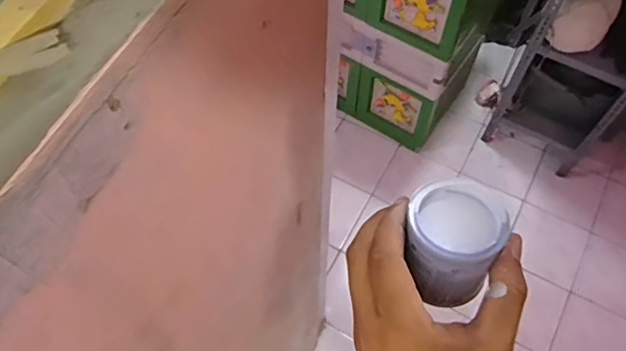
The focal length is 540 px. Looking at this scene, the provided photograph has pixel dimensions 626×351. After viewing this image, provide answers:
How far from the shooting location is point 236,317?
2.302 feet

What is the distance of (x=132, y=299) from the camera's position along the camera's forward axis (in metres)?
0.401

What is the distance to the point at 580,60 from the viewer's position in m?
2.050

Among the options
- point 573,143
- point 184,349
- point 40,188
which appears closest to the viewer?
point 40,188

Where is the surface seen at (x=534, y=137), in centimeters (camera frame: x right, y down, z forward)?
(108.8, -18.6, 262.7)

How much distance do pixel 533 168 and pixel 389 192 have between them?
72.0cm

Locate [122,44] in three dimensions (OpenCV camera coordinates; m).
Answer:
(-0.096, -0.066, 0.270)

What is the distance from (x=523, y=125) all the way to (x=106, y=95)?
253.4cm

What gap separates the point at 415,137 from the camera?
8.601 ft

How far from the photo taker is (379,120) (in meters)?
2.651

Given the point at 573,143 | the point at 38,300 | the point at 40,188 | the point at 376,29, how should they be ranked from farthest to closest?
the point at 573,143 → the point at 376,29 → the point at 38,300 → the point at 40,188

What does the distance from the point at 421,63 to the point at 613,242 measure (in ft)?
4.215

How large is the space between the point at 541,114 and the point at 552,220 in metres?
0.511

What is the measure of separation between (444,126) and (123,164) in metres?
2.526

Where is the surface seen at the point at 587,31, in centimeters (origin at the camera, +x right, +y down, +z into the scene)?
(100.4, -52.8, 196.1)

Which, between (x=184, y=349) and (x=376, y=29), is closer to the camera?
(x=184, y=349)

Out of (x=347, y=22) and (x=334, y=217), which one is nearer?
(x=347, y=22)

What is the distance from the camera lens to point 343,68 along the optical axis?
8.123ft

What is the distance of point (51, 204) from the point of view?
0.856 feet

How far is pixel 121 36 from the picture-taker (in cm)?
27.3

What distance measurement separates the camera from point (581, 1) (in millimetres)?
1927

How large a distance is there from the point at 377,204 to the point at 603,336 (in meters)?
1.150

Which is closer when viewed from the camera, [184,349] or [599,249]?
[184,349]
